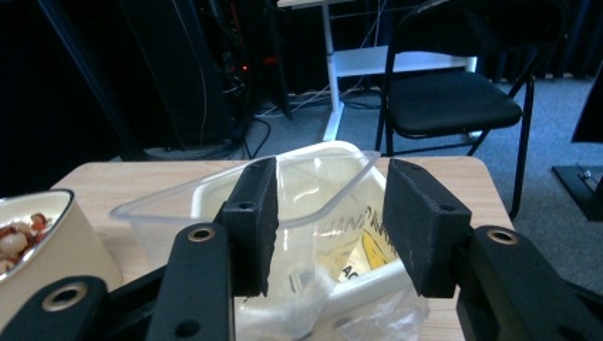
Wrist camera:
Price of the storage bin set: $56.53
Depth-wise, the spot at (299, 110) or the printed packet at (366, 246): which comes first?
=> printed packet at (366, 246)
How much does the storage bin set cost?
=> $56.53
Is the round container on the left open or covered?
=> It is open, with its contents showing.
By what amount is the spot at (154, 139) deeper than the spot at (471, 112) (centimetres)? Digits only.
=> 71.1
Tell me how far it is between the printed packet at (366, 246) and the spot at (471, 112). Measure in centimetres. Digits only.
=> 77.8
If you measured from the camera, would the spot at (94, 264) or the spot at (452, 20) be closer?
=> spot at (94, 264)
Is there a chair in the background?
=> Yes, there is.
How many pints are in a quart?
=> Two pints
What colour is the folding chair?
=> Black
